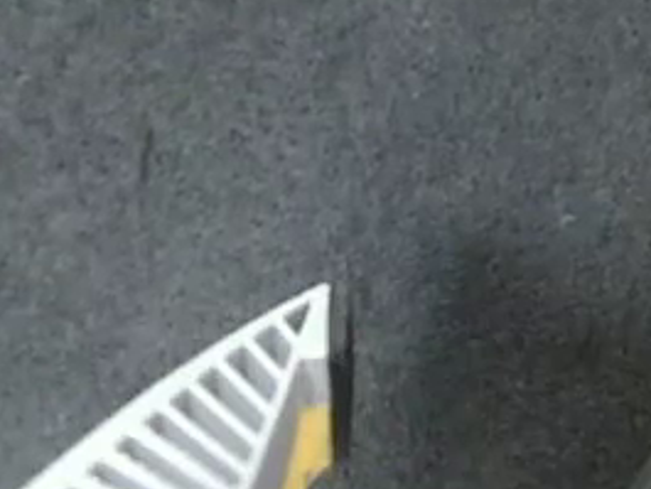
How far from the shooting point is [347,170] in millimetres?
143

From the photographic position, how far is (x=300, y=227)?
0.475 ft

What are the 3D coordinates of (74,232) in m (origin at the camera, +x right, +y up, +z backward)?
(-0.033, 0.002, -0.151)

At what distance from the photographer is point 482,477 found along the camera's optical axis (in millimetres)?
144

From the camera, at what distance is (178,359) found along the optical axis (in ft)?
0.492

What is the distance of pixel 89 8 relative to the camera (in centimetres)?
14.7

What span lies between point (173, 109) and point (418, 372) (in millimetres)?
47

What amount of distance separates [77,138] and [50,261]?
0.055 ft

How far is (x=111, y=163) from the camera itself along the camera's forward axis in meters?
0.149

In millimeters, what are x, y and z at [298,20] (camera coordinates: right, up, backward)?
(-4, 29, -142)

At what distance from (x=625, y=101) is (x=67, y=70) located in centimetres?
7.2

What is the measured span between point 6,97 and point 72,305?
0.095 ft

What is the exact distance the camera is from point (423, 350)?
0.143 metres

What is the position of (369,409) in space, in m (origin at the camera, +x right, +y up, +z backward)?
(0.006, -0.021, -0.145)

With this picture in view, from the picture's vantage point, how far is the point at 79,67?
0.487 feet

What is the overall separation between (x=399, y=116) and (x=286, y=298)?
0.028 meters

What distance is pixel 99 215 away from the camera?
0.492 feet
